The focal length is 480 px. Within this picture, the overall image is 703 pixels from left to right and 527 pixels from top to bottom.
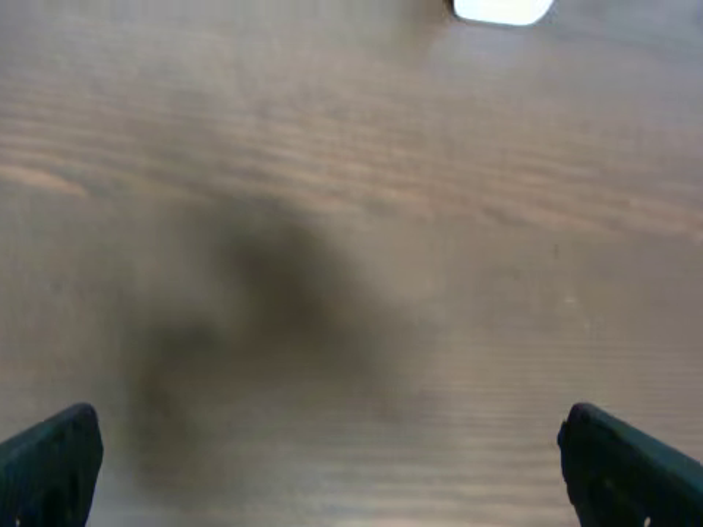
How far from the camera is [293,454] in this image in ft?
0.747

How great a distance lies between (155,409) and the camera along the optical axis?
8.70 inches

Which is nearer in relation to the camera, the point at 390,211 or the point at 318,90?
the point at 390,211

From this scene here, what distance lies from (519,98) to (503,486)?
0.933ft

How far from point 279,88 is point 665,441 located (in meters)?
0.325

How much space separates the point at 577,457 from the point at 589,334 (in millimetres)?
237

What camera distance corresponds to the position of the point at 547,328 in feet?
0.964

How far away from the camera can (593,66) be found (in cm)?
42.4

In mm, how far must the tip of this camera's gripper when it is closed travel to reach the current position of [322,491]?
149

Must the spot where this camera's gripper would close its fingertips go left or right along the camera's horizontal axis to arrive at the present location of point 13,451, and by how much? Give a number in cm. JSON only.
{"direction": "left", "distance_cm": 4.9}

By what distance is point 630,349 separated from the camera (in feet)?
0.993

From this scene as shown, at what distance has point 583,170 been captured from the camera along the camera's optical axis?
1.191 feet

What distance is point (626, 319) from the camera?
31.1 centimetres

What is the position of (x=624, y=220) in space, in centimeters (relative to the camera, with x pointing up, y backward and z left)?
(3.1, -35.0, -19.6)

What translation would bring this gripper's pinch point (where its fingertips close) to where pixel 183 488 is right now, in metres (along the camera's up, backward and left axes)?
(-0.067, -0.115, 0.070)

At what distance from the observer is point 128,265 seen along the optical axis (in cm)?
24.7

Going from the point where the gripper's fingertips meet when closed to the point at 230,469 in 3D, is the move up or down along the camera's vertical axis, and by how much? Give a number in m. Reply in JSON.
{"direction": "down", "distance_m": 0.062}

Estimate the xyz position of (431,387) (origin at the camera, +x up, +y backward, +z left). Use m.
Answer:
(-0.067, -0.260, -0.043)

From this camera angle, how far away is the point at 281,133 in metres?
0.309

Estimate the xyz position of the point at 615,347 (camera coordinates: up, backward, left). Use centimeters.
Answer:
(-5.2, -30.0, -16.3)

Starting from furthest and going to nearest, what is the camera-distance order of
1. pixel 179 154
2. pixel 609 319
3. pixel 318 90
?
pixel 318 90, pixel 609 319, pixel 179 154

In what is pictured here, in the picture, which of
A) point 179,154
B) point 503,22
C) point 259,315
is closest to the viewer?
point 259,315

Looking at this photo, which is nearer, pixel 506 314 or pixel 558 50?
pixel 506 314

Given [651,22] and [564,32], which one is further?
[651,22]

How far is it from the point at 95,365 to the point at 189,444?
0.195 ft

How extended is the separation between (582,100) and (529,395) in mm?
261

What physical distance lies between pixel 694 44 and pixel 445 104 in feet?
1.017
